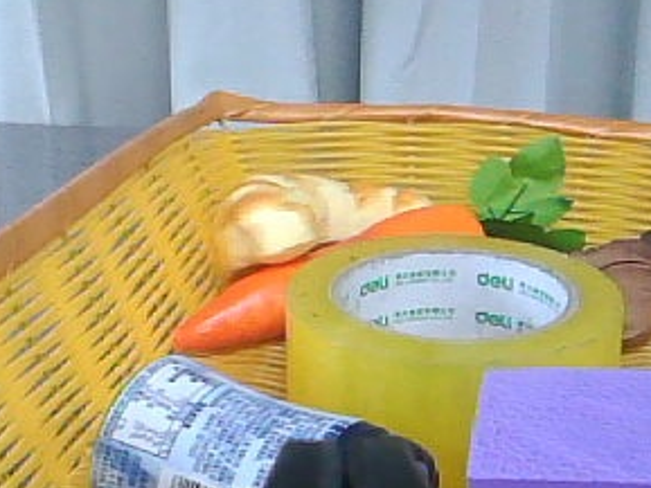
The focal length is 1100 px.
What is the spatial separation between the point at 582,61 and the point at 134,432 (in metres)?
0.509

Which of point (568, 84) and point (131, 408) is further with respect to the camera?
point (568, 84)

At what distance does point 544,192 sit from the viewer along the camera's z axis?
493 mm

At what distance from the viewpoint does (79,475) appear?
0.346 meters

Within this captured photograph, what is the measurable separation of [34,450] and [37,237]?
0.234ft

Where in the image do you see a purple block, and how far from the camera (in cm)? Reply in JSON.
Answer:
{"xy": [616, 446], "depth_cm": 24.8}

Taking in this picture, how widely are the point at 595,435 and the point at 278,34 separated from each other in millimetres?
537

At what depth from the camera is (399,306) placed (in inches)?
15.45

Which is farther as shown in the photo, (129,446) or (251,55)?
(251,55)

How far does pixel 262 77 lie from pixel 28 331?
444 millimetres

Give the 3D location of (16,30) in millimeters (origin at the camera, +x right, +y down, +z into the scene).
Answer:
(-214, -148, 775)

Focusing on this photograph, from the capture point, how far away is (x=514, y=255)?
1.277ft

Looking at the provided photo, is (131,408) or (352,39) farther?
(352,39)

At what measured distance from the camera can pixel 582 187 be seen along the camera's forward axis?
1.713ft

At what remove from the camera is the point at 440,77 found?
73.9cm

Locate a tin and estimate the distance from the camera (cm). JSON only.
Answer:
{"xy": [203, 450], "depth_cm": 28.8}

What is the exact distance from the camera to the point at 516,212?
0.488 metres

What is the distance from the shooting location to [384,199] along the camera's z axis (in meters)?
0.494

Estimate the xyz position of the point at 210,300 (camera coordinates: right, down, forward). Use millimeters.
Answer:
(-48, 24, 461)

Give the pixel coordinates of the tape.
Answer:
[456,327]
